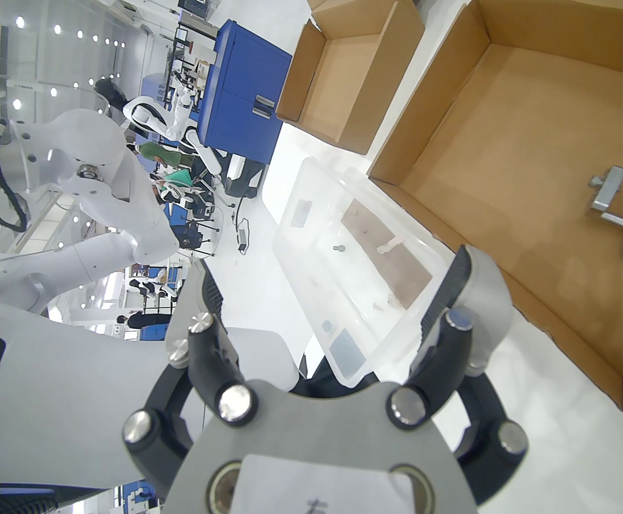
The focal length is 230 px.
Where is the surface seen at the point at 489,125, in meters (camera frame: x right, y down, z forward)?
(0.190, -0.137, 0.258)

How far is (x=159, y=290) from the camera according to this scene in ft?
13.686

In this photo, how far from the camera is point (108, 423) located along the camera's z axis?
274 millimetres

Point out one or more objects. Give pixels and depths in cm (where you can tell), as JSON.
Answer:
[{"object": "small bolt", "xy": [338, 247], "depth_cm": 44.2}, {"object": "grey metal bracket", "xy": [606, 191]}, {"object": "clear plastic tray", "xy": [312, 204]}]

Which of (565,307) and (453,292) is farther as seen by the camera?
(565,307)

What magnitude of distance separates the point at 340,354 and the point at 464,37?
0.411 metres

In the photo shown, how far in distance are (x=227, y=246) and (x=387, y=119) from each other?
3.294 m

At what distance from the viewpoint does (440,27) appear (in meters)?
0.317

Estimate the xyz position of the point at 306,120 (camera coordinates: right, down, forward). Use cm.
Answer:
(-3.6, -31.8, 57.9)

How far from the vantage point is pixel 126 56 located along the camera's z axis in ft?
16.660

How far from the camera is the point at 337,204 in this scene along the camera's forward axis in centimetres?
46.0

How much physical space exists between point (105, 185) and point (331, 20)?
1.726 feet

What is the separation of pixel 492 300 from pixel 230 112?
1474mm

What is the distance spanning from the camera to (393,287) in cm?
34.3

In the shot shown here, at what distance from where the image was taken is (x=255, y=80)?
4.119 feet

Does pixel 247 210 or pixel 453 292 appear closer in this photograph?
pixel 453 292

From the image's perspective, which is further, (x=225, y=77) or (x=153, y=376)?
(x=225, y=77)

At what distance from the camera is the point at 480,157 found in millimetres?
263
